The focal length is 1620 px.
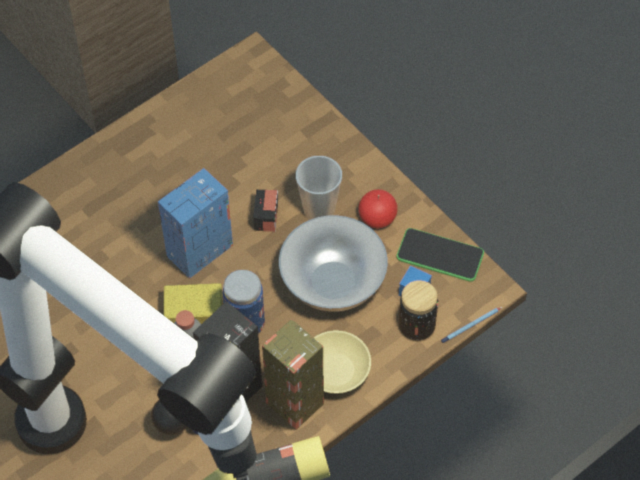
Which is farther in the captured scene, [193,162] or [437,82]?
[437,82]

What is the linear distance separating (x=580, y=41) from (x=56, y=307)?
1981mm

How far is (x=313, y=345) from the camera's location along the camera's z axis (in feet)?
8.315

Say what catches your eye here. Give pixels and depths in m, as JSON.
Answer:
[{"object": "bowl", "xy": [343, 361], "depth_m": 2.748}, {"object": "box", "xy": [196, 223], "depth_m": 2.724}]

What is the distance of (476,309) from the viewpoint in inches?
110.43

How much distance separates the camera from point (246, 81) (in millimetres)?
3071

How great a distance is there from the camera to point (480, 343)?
381.1 centimetres

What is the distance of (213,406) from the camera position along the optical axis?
79.54 inches

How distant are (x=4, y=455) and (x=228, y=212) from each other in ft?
1.817

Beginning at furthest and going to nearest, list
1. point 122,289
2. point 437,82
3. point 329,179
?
point 437,82
point 329,179
point 122,289

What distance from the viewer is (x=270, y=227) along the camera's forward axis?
2.880m

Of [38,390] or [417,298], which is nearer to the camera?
[38,390]

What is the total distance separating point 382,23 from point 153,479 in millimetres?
1995

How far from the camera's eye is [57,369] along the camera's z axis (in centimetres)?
250.7

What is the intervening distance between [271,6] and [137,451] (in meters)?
1.964

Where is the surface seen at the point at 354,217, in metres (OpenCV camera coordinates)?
(0.062, -0.040, 2.907)

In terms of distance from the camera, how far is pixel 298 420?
8.736ft

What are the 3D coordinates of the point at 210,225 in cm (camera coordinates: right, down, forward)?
(-18.7, -2.5, 276.5)
